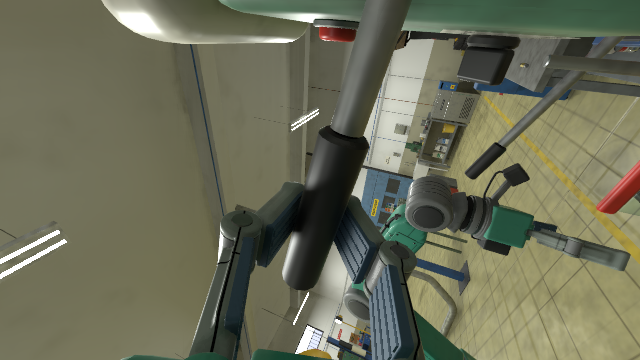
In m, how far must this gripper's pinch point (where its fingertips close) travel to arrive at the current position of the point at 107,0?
0.174

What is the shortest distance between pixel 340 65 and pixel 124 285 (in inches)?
280.98

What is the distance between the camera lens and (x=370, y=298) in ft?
0.311

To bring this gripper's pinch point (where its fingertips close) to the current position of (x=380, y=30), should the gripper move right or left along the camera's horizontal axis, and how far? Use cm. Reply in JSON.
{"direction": "right", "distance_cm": 2.0}

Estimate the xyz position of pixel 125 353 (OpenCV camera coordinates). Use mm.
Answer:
(-3208, 2861, 3929)

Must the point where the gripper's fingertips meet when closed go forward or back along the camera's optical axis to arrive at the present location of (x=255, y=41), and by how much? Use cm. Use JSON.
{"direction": "forward", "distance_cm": 8.9}

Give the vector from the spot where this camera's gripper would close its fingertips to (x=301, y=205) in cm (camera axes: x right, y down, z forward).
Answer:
(-0.7, -0.7, -1.5)

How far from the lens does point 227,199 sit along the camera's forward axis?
469.8 centimetres

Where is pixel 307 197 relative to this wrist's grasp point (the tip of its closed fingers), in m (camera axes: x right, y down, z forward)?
(-0.004, -0.011, -0.020)

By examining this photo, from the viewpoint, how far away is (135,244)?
3.616m

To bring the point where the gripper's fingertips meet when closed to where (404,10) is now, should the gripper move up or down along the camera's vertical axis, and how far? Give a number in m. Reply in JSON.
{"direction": "up", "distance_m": 0.070}

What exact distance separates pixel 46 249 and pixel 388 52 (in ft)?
9.082

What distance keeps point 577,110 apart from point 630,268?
1.521 m

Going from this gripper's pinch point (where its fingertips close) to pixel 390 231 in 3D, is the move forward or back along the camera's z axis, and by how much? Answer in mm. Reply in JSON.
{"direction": "forward", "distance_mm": 318}

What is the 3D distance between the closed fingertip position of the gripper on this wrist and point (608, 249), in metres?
0.393

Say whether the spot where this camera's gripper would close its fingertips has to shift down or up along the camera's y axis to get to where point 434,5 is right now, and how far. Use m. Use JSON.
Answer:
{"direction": "up", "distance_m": 0.090}

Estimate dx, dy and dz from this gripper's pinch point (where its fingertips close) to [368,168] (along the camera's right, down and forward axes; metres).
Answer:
(1.691, -0.419, 8.177)

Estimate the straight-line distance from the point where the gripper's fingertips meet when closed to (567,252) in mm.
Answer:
375

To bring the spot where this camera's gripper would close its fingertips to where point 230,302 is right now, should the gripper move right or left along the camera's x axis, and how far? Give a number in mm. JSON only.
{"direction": "left", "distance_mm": 21}

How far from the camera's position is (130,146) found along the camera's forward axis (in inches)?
125.98
